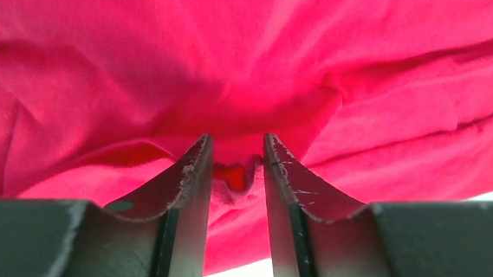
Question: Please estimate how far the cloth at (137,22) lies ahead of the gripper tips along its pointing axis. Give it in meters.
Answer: 0.040 m

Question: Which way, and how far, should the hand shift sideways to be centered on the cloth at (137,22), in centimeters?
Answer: Left: 4.4 cm

